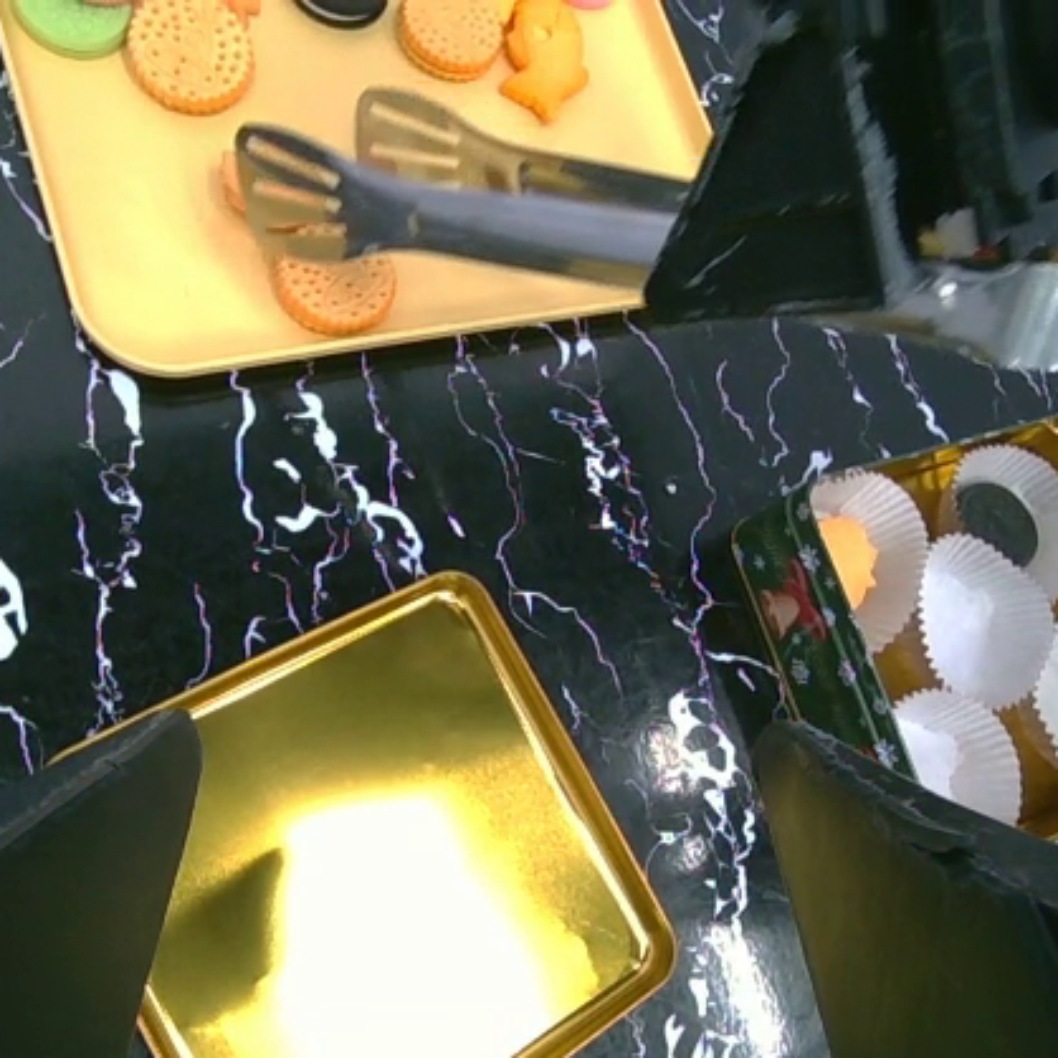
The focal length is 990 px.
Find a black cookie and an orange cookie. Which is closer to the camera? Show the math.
Black cookie: at (990, 512), depth ≈ 44.8 cm
Orange cookie: at (188, 51), depth ≈ 39.3 cm
Compare the depths: 39.3 < 44.8
Answer: orange cookie
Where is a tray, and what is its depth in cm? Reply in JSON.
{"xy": [413, 912], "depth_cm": 35.2}
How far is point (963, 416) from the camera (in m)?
0.501
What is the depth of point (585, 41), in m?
0.477
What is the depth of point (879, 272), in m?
0.212
